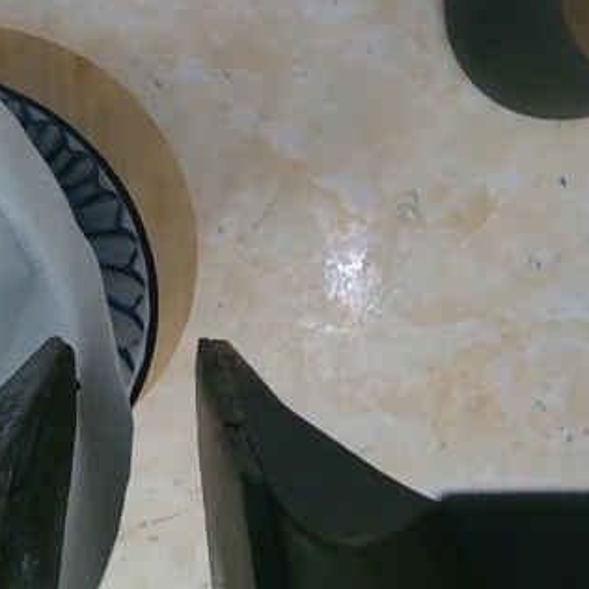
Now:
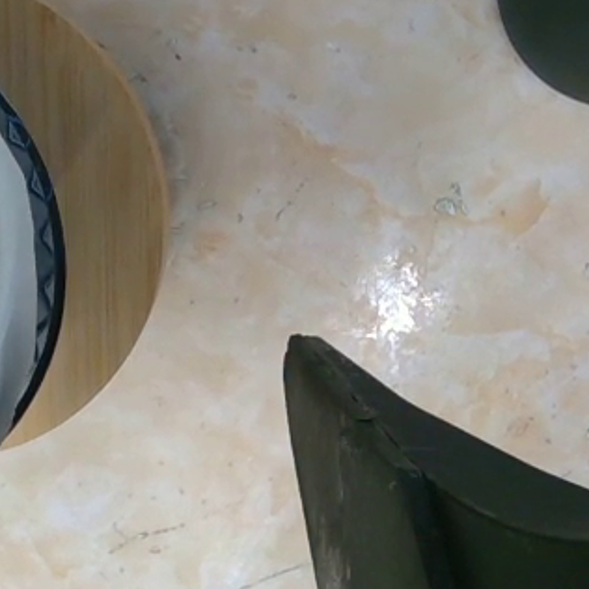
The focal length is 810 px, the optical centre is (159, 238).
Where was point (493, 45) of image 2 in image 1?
[442, 65]
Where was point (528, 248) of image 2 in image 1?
[479, 246]
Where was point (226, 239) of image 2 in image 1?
[209, 250]
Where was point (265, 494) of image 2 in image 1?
hidden
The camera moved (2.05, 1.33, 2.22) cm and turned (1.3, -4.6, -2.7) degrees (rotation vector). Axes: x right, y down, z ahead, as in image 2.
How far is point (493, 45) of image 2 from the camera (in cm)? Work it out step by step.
In image 1: (442, 65)
Lens distortion: small
Without the rotation = (442, 65) rotated by (-1.3, 4.6, 2.7) degrees = (523, 94)
Disparity in y = 94 − 45 = 49 px
Pixels from centre = 94 − 238 = -144 px
Depth = (focal length × move down − pixels from centre × move ahead) / disparity = (810 × 1.33 − (-144) × 2.22) / 49 = (1077.3 − (-319.68)) / 49 = 1396.98 / 49 = 28.5 cm
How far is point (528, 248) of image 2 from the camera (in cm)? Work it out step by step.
In image 1: (479, 246)
Lens distortion: small
Without the rotation = (479, 246) rotated by (-1.3, 4.6, 2.7) degrees = (556, 282)
Disparity in y = 282 − 248 = 34 px
Pixels from centre = 282 − 238 = 44 px
Depth = (focal length × move down − pixels from centre × move ahead) / disparity = (810 × 1.33 − 44 × 2.22) / 34 = (1077.3 − 97.68) / 34 = 979.62 / 34 = 28.8 cm
